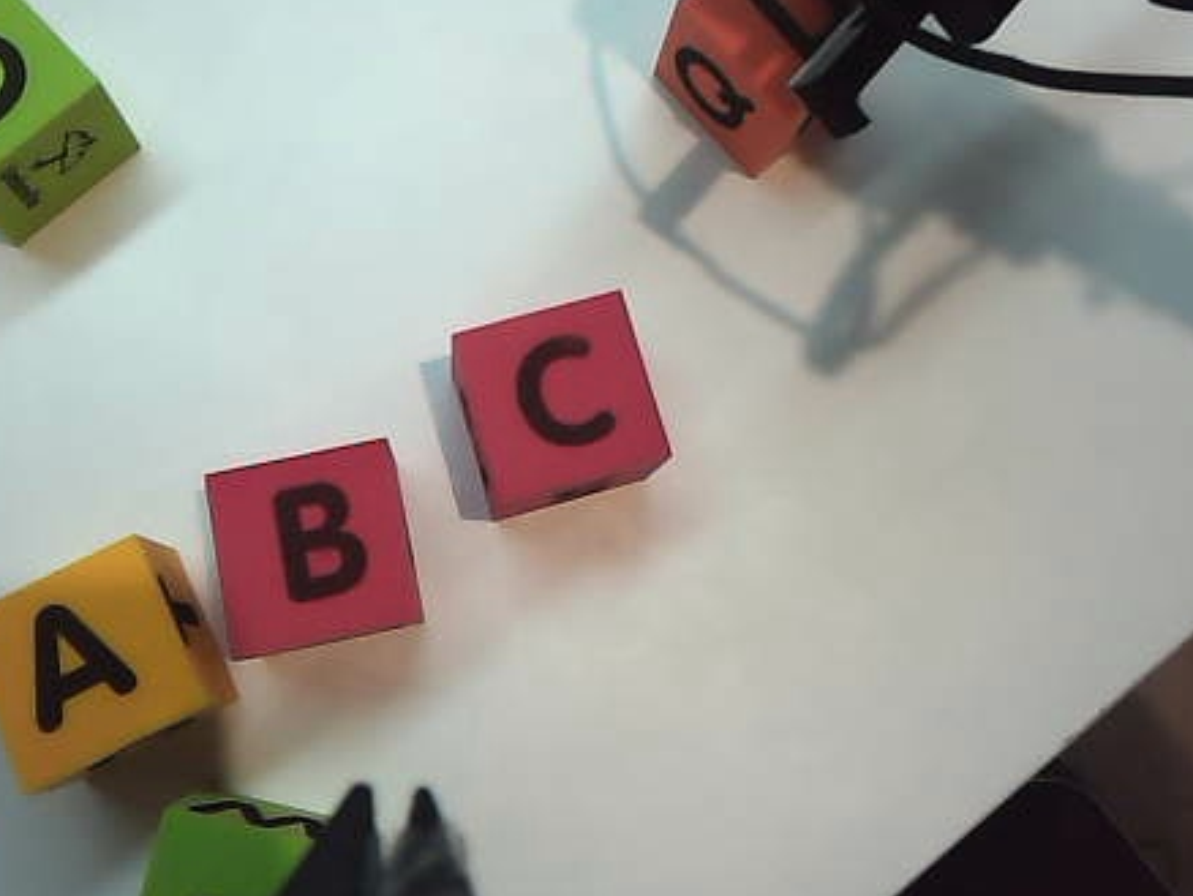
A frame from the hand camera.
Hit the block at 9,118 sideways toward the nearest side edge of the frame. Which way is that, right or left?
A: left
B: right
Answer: A: left
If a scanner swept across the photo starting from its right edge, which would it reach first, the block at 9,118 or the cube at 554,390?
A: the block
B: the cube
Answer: B: the cube
